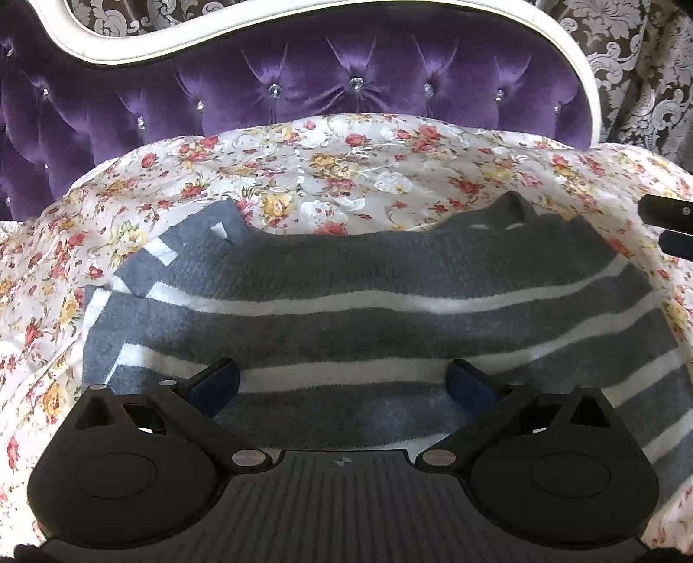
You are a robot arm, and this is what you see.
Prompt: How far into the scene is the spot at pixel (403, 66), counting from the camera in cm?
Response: 29.5

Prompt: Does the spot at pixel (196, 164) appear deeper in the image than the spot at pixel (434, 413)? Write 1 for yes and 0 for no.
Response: 1

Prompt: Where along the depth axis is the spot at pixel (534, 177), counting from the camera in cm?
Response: 26.4

